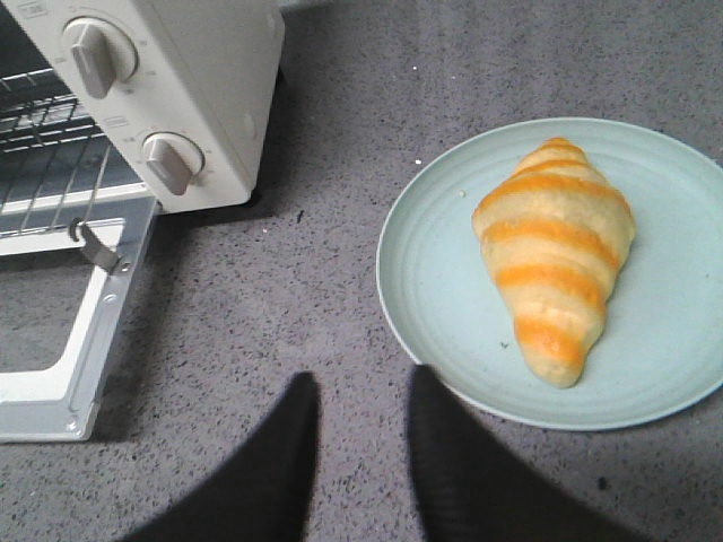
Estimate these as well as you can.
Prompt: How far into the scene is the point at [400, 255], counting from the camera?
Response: Approx. 0.342 m

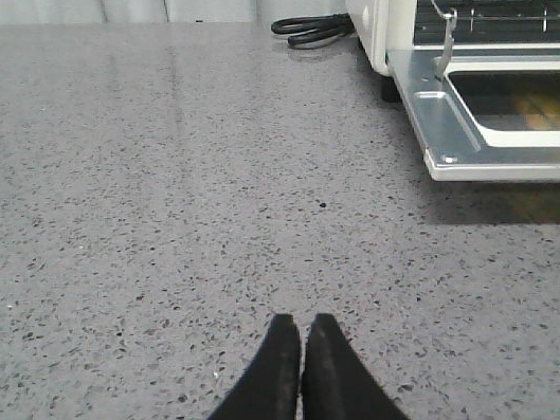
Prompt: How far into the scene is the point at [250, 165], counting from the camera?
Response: Approx. 0.314 m

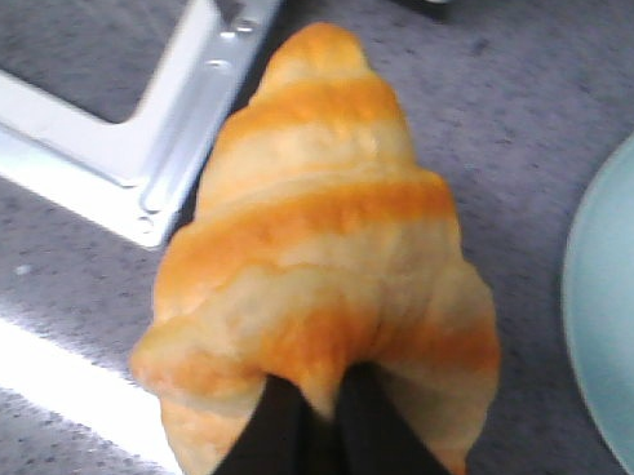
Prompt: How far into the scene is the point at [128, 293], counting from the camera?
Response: Approx. 0.291 m

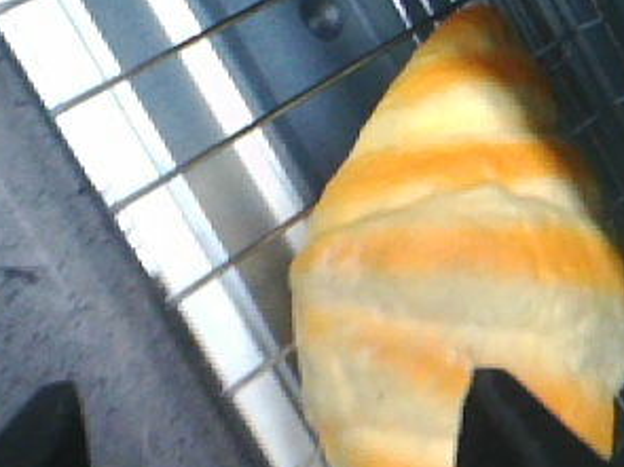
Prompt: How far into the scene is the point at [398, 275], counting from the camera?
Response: Approx. 0.205 m

